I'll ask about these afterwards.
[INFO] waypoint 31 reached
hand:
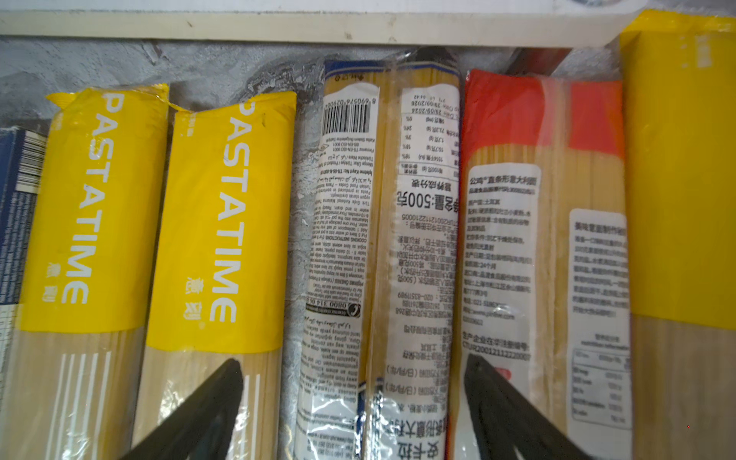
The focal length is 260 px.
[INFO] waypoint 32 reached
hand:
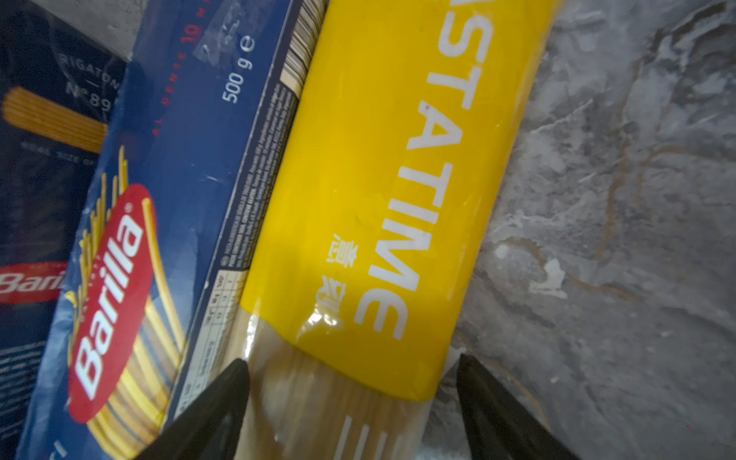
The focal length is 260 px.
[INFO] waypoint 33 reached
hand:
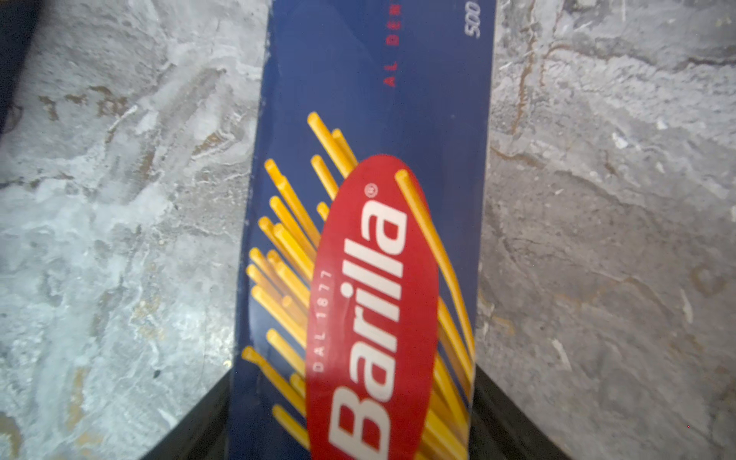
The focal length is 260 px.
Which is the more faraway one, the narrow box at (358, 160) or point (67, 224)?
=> point (67, 224)
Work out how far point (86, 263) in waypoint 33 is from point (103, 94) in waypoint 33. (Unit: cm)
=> 6.8
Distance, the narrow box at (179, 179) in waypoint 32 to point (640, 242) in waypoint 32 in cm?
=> 16.2
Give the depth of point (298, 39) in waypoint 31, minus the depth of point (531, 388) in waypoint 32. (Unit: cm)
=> 4.0
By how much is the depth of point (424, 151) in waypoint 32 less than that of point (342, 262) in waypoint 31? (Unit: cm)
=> 6.4
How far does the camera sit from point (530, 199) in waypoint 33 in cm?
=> 10.7
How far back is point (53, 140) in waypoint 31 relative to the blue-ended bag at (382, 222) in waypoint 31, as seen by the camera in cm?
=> 3.0
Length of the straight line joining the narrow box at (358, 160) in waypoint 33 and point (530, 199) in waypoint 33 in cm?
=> 8.1
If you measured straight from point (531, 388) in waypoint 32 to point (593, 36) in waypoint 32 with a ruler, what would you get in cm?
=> 12.5
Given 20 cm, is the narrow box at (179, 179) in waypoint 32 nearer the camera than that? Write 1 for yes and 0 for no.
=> 1
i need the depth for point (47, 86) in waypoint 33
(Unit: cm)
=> 11.0
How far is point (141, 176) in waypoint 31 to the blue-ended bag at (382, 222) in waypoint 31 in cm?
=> 16.0
